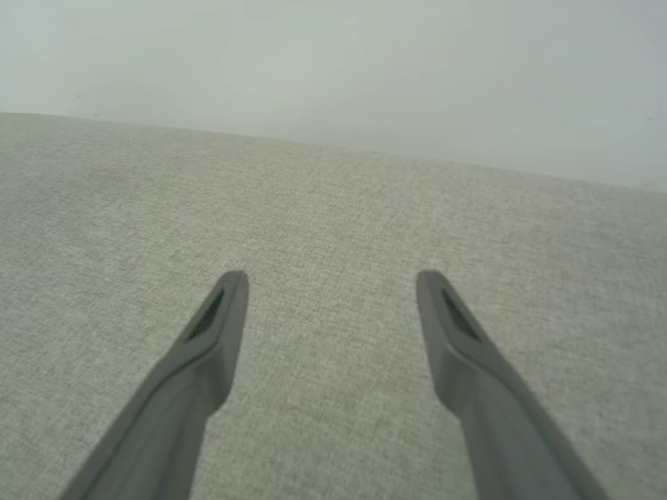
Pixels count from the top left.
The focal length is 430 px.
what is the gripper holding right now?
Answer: nothing, it's empty
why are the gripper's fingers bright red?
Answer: they aren't red, they're grey.
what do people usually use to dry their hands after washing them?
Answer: a towel
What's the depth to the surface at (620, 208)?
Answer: About 23.3 cm
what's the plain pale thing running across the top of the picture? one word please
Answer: wall
